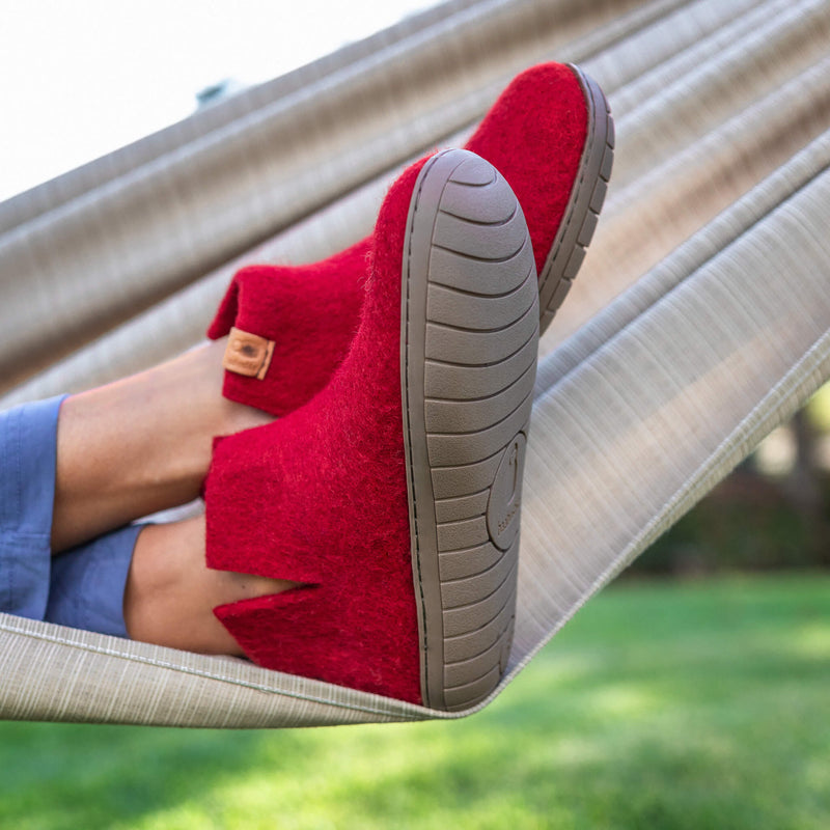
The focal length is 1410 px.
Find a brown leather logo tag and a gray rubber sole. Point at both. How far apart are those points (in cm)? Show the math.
Brown leather logo tag: at (248, 354), depth: about 75.3 cm
Gray rubber sole: at (467, 415), depth: about 63.8 cm
Offset in the image plane: about 11.7 cm
Depth offset = 75.3 - 63.8 = 11.5 cm
Straight-line distance = sqrt(offset in the image plane^2 + depth offset^2) = sqrt(11.7^2 + 11.5^2) = 16.4 cm
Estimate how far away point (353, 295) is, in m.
0.762
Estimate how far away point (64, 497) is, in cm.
76.7
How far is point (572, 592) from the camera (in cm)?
79.3
